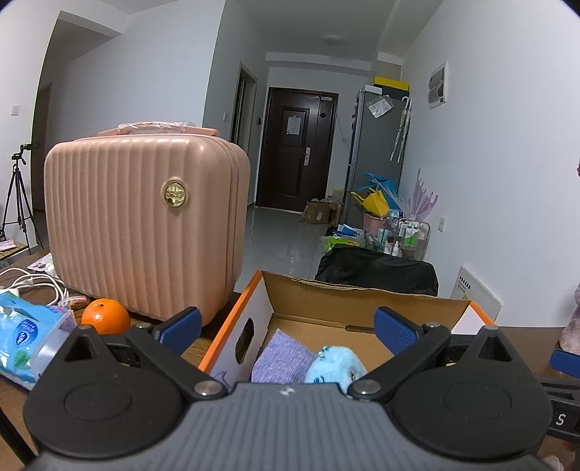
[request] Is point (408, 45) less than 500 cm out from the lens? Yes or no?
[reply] Yes
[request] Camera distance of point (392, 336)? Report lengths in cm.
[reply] About 11.6 cm
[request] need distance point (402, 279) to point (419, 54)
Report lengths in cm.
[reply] About 244.9 cm
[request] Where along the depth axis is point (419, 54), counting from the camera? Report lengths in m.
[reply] About 2.020 m
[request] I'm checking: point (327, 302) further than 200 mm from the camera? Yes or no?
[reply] Yes
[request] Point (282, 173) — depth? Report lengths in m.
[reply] About 4.533 m
